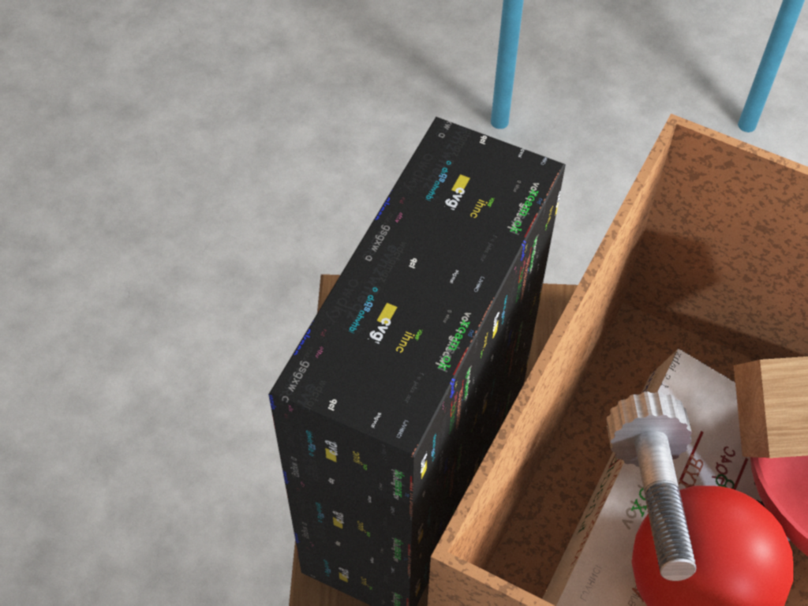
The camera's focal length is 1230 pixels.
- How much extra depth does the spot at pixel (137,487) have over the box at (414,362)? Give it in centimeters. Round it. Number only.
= 108
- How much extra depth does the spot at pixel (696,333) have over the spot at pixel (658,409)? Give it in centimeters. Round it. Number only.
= 16
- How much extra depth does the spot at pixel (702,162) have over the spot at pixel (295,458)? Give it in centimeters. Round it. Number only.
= 9
